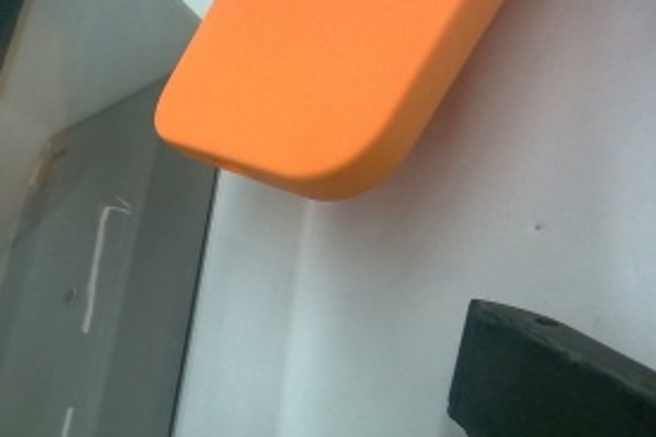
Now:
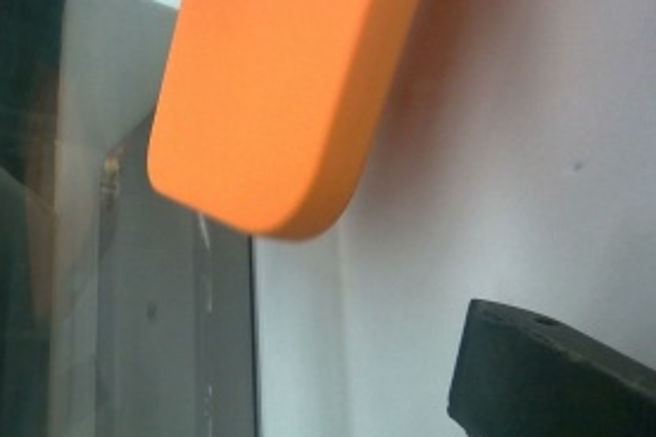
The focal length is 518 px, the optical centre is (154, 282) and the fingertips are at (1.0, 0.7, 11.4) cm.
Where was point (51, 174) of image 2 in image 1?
out of view
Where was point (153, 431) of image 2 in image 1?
[42, 418]
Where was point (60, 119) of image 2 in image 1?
[7, 76]
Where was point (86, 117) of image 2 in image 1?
[43, 87]
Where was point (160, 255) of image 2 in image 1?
[92, 243]
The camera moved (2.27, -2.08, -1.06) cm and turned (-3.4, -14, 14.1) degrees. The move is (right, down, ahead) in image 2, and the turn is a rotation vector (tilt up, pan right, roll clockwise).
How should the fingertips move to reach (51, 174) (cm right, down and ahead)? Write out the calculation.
Same point in image 1: out of view, so can't triangulate
Depth ≈ 33.4 cm
Right of the camera = (x − centre x) × depth ÷ focal length = (51 − 154) × 33.4 ÷ 518 = -6.6 cm
Down from the camera = (y − centre y) × depth ÷ focal length = (174 − 282) × 33.4 ÷ 518 = -7.0 cm
Offset = (right, down, depth) − fingertips = (-6.6, -7.0, 33.4) − (1.0, 0.7, 11.4) = (-7.6, -7.7, 22.0) cm
Between the fingers? no
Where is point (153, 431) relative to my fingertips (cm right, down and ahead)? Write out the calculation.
Same point in image 1: (42, 418)
Lens distortion: small
Corrected for the turn = (42, 418) rotated by (3.4, 14, -14.1) degrees = (201, 391)
Parallax in x = 201 − 153 = 48 px
Pixels from centre = 201 − 154 = 47 px
Depth = (focal length × move right − pixels from centre × move ahead) ÷ parallax = (518 × 2.27 − 47 × (-1.06)) ÷ 48 = (1175.86 − (-49.82)) ÷ 48 = 1225.68 ÷ 48 = 25.5 cm
Right of the camera = (x − centre x) × depth ÷ focal length = (153 − 154) × 25.5 ÷ 518 = 0.0 cm
Down from the camera = (y − centre y) × depth ÷ focal length = (431 − 282) × 25.5 ÷ 518 = 7.3 cm
Offset = (right, down, depth) − fingertips = (0.0, 7.3, 25.5) − (1.0, 0.7, 11.4) = (-1.0, 6.6, 14.1) cm
Between the fingers? no
